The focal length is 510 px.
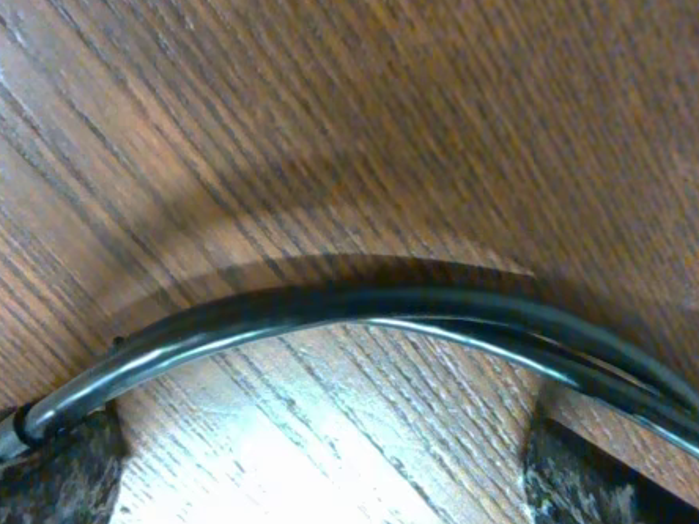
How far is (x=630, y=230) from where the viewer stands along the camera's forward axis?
86mm

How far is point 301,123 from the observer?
78mm

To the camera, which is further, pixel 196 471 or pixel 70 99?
pixel 196 471

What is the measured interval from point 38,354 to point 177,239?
0.035 metres

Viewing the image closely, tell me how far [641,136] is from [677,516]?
0.054m

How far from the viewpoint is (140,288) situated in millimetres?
86

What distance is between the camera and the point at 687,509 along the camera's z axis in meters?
0.064

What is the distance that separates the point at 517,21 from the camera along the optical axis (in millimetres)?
75

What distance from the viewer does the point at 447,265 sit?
0.285ft

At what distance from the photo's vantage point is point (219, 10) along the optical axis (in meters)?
0.073

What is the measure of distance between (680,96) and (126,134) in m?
0.086

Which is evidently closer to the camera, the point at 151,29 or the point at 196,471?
the point at 151,29

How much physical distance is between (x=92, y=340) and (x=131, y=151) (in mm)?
35

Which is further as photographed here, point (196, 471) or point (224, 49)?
point (196, 471)

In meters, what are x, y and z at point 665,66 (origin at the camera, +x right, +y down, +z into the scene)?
(0.047, -0.029, 0.078)

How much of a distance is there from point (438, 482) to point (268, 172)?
6.9 centimetres

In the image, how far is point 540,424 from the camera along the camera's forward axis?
0.095 metres

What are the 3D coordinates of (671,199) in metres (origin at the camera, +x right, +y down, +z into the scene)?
(0.053, -0.010, 0.085)

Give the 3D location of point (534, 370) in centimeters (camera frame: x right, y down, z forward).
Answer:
(3.2, 1.9, 8.9)

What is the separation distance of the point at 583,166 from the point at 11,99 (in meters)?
0.089

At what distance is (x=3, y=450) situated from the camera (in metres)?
0.083
